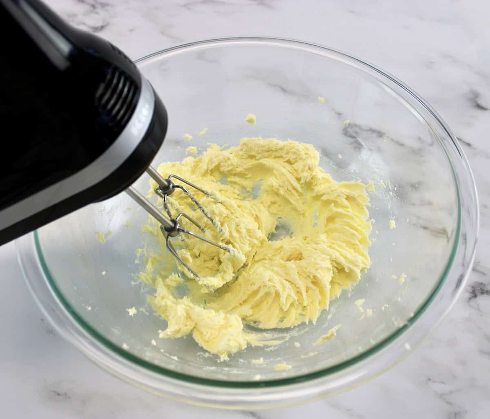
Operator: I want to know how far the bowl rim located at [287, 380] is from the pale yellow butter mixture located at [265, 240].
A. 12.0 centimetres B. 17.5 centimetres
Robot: A.
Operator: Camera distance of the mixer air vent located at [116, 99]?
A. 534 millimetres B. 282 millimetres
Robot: B.
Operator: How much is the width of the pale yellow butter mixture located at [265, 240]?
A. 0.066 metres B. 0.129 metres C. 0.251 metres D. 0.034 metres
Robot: B.
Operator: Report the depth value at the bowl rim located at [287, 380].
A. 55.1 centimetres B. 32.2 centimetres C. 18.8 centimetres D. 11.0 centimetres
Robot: B.
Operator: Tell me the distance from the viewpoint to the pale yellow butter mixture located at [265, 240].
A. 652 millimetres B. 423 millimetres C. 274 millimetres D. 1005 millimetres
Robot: B.
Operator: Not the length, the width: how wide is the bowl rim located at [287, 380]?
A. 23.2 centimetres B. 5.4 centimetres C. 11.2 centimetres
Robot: A.
